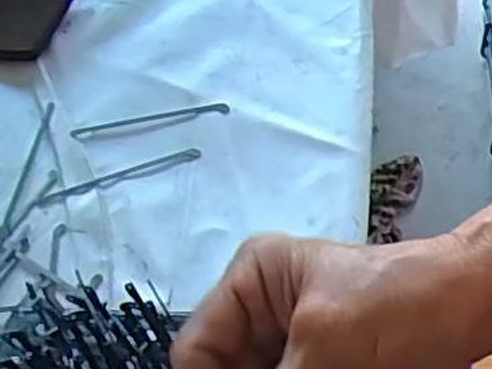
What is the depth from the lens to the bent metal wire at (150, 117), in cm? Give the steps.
Edges: (70, 131), (228, 107)
True span across the line of sight ~ 11.4 cm
Span in the image = sqrt((228 - 70)**2 + (131 - 107)**2) = 160 px
Focal length ~ 770 px
Depth = focal length * true span / span in the image = 770 * 11.4 / 160 = 54.9 cm
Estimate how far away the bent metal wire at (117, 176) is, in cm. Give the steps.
Edges: (35, 202), (200, 151)
True span across the line of sight ~ 11.8 cm
Span in the image = sqrt((200 - 35)**2 + (202 - 151)**2) = 173 px
Depth = focal length * true span / span in the image = 770 * 11.8 / 173 = 52.5 cm
